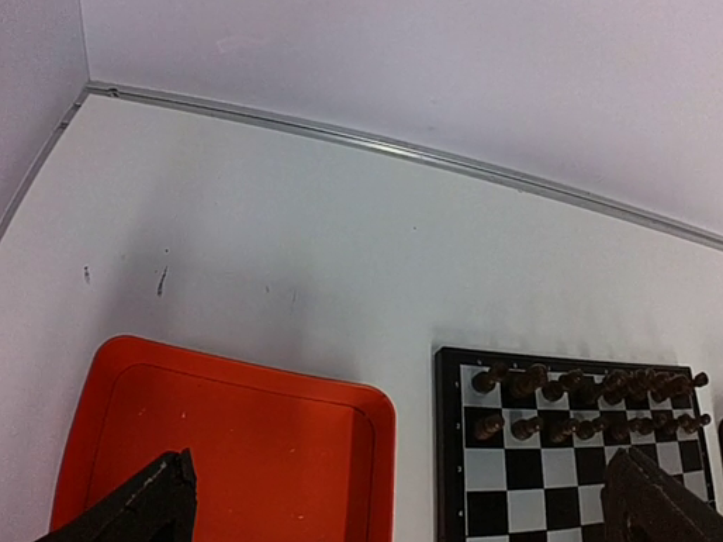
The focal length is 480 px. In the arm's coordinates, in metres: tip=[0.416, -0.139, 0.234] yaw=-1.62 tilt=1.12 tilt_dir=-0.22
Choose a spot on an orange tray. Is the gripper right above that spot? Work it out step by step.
Orange tray: at (293, 451)
Where the gripper would land: (281, 525)
Gap right in the image ≈ 0.003 m
Gap up in the image ≈ 0.051 m
Image right, in the arm's axes = (cos(yaw), sin(yaw)) = (cos(-1.62), sin(-1.62)) = (-0.049, -0.999)
Image up, in the arm's axes = (-sin(yaw), cos(yaw)) = (0.999, -0.049)
Move = gap right * image right + gap up * image up = 0.003 * (-0.049, -0.999) + 0.051 * (0.999, -0.049) = (0.051, -0.005) m
New position = tip + move = (0.416, -0.139) + (0.051, -0.005) = (0.467, -0.144) m
Distance to move = sqrt(0.051^2 + (-0.005)^2) = 0.051 m
Lined up (within 0.02 m)? 0.051 >= 0.02, so no
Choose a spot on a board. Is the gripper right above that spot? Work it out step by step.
Board: at (521, 521)
Where the gripper would land: (281, 525)
Gap right in the image ≈ 0.163 m
Gap up in the image ≈ 0.006 m
Image right, in the arm's axes = (cos(yaw), sin(yaw)) = (cos(-1.62), sin(-1.62)) = (-0.049, -0.999)
Image up, in the arm's axes = (-sin(yaw), cos(yaw)) = (0.999, -0.049)
Move = gap right * image right + gap up * image up = 0.163 * (-0.049, -0.999) + 0.006 * (0.999, -0.049) = (-0.002, -0.163) m
New position = tip + move = (0.416, -0.139) + (-0.002, -0.163) = (0.414, -0.302) m
Distance to move = sqrt((-0.002)^2 + (-0.163)^2) = 0.163 m
Lined up (within 0.02 m)? 0.163 >= 0.02, so no
